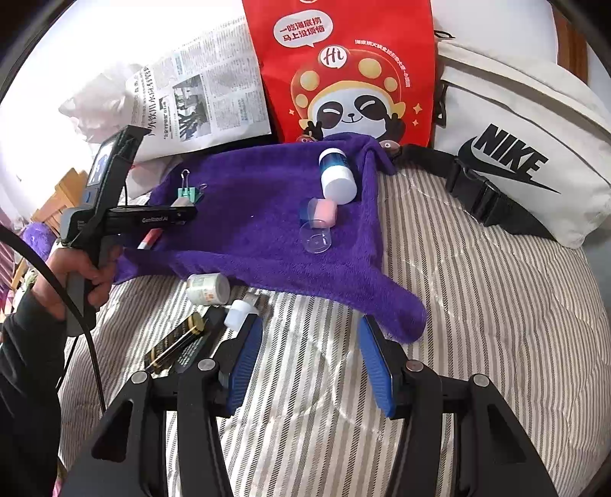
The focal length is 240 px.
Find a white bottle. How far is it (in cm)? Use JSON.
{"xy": [208, 288], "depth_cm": 18.5}
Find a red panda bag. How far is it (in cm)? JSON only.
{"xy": [343, 68], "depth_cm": 22.0}
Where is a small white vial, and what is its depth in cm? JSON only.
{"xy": [238, 311], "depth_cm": 17.5}
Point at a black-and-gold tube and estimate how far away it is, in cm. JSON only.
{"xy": [177, 342], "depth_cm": 16.8}
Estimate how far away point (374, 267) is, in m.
0.158
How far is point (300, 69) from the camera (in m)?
0.231
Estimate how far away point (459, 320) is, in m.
0.157
